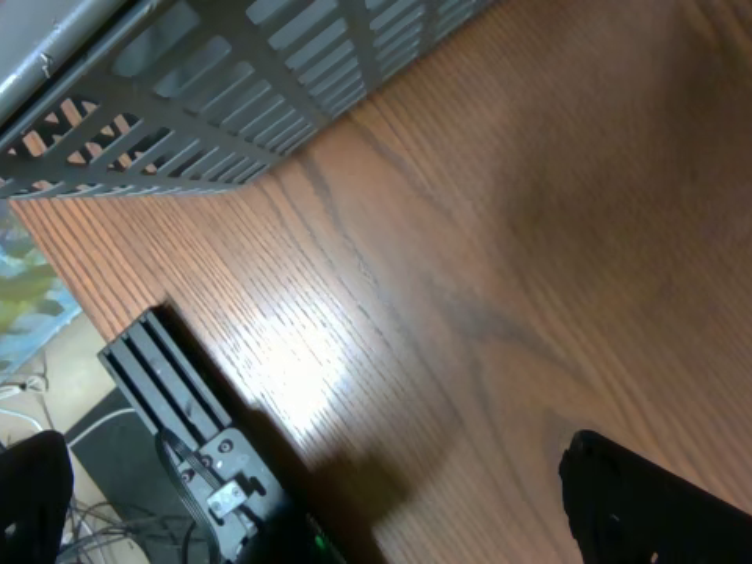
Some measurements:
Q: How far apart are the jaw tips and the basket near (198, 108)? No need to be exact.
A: ~13 cm.
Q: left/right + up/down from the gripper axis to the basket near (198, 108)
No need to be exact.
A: Left 4 cm; up 5 cm.
